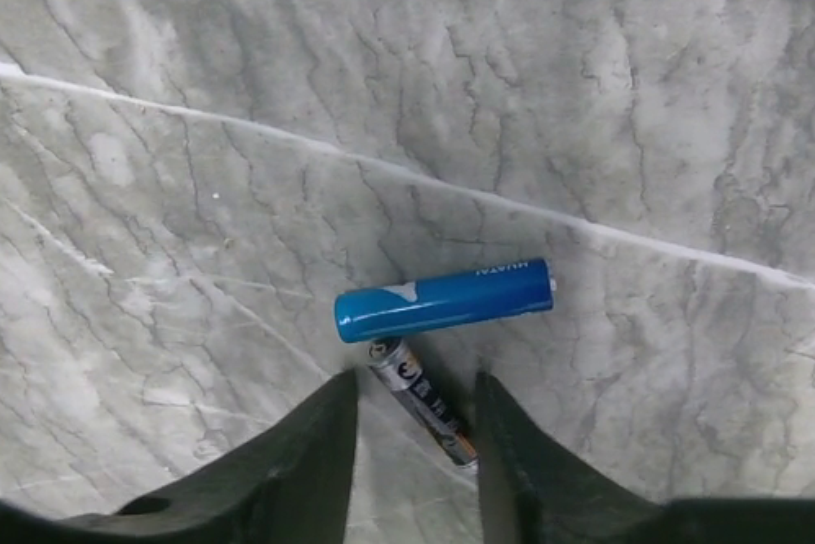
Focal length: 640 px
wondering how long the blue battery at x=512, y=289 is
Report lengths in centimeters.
4.3 cm

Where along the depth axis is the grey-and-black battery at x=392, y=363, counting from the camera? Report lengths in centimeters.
13.8 cm

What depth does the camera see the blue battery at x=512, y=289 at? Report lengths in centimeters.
12.3 cm

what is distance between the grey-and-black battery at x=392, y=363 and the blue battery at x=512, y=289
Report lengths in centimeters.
3.2 cm

